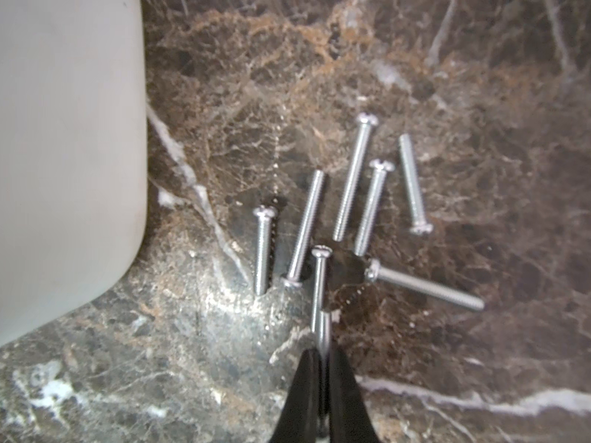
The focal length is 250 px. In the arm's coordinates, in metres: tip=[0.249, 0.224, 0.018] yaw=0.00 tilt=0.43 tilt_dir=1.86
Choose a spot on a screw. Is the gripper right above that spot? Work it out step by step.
Screw: at (319, 284)
Going straight down, the gripper lands at: (320, 364)
Gap right in the image ≈ -0.002 m
Gap up in the image ≈ 0.028 m
Image right, in the arm's axes = (cos(yaw), sin(yaw)) = (cos(0.00), sin(0.00)) = (1.000, 0.000)
Image up, in the arm's axes = (-sin(yaw), cos(yaw)) = (0.000, 1.000)
Move = gap right × image right + gap up × image up = -0.002 × (1.000, 0.000) + 0.028 × (0.000, 1.000) = (-0.002, 0.028) m
Goal = tip + move = (0.249, 0.224) + (-0.002, 0.028) = (0.247, 0.252) m
Length of the move = √((-0.002)² + 0.028²) = 0.028 m
Lined up (within 0.02 m)? 0.028 ≥ 0.02, so no
